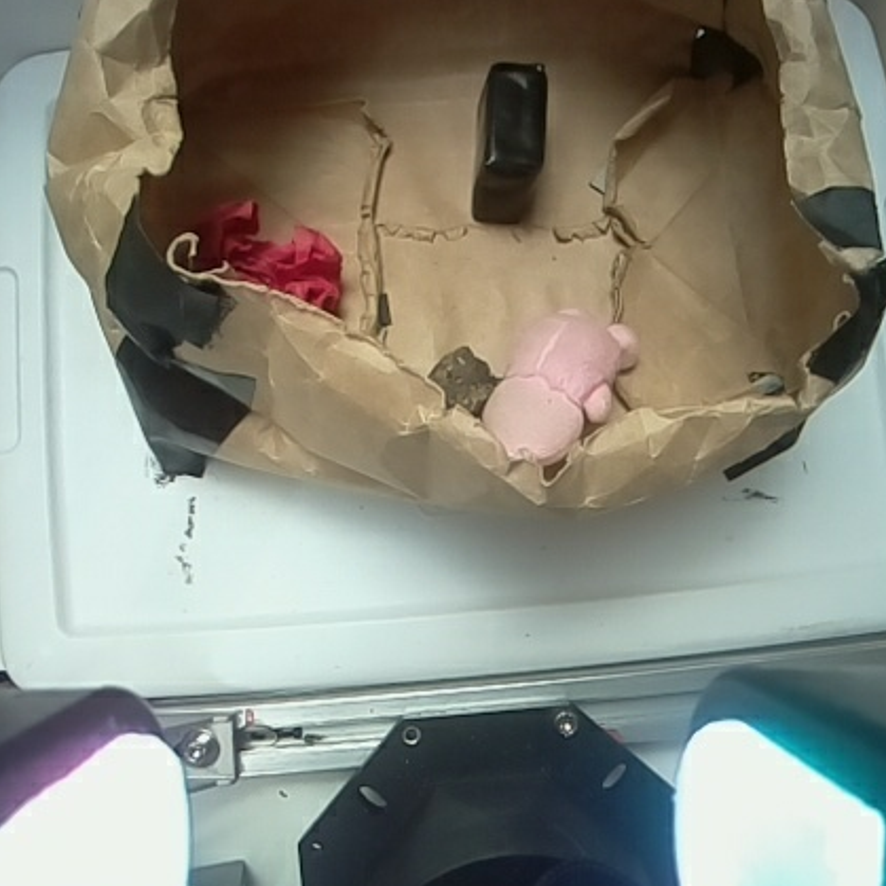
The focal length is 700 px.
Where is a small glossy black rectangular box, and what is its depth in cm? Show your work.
Pixel: (508, 140)
Opposite edges: (504, 225), (516, 64)
Span in pixels = sqrt((516 - 504)^2 + (225 - 64)^2) = 161 px
Actual span: about 6.0 cm
Distance from the camera = focal length * actual span / span in pixels = 700 * 6.0 / 161 = 26.1 cm
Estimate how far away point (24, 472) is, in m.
0.291
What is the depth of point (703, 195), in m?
0.293
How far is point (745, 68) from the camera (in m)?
0.269
